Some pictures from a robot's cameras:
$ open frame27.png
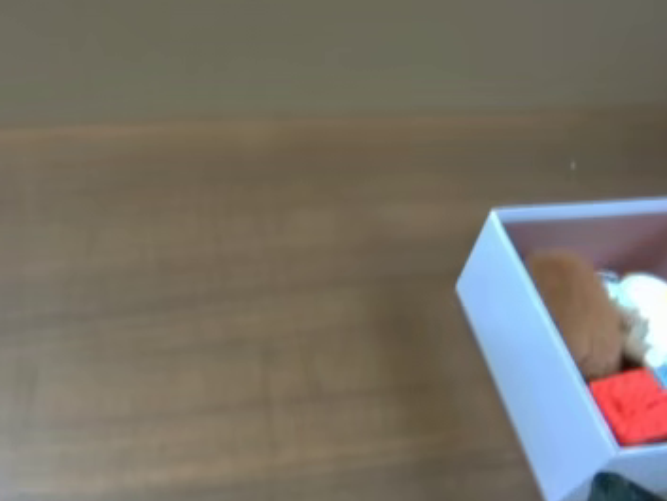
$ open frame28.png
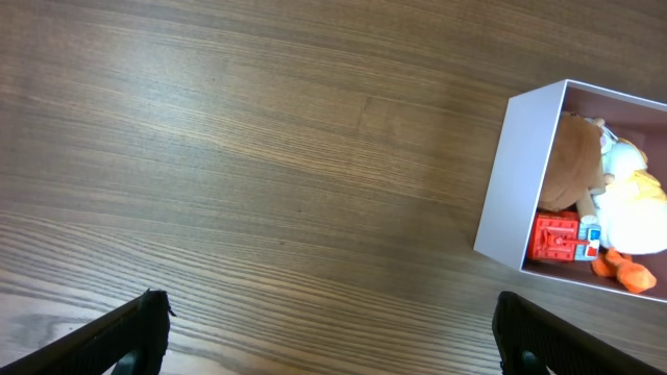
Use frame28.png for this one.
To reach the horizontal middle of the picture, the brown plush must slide left.
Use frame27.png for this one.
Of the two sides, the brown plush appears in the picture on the right.
